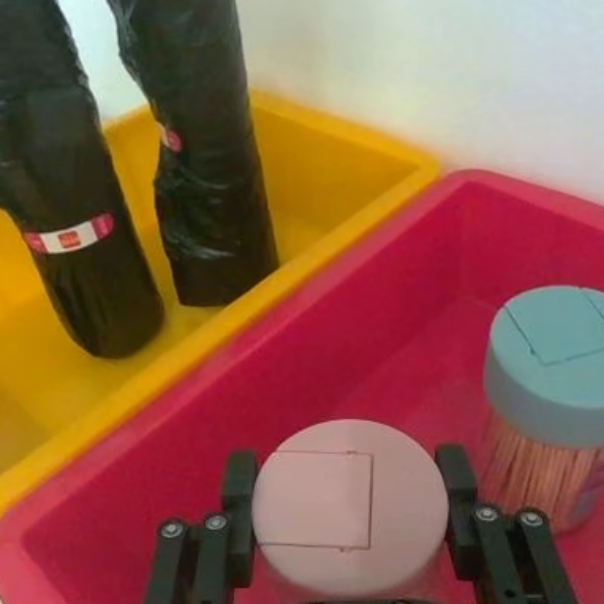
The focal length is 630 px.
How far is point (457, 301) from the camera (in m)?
0.306
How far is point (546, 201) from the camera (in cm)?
25.3
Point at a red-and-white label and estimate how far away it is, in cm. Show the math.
Pixel: (81, 236)
Edges: (31, 246), (112, 227)
Apparent size = √((112 - 31)² + (246 - 227)²) = 83 px
True size ≈ 3.3 cm
Depth = focal length × true size / apparent size = 630 × 3.3 / 83 = 25.0 cm
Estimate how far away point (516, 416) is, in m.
0.180
